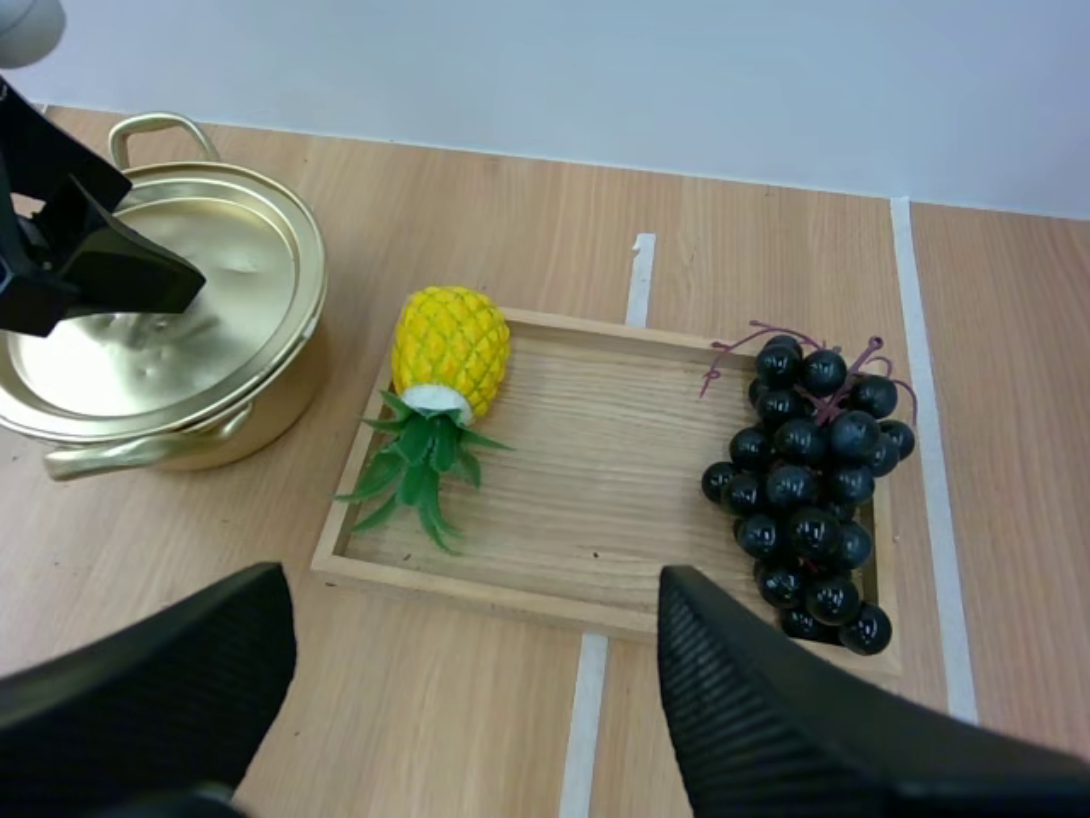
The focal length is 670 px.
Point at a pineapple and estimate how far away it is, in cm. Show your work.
Location: (452, 341)
Edge pixels: (412, 504), (482, 296)
Size in the image = sqrt((482 - 412)^2 + (504 - 296)^2) = 219 px
True size: about 10.7 cm
Distance from the camera = focal length * true size / size in the image = 670 * 10.7 / 219 = 32.7 cm
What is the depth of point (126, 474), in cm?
35.0
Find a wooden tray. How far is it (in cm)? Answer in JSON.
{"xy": [573, 524], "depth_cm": 32.6}
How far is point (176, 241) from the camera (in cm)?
33.2
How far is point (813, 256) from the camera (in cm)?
41.7
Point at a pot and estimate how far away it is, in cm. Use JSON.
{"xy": [198, 387], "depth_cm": 29.0}
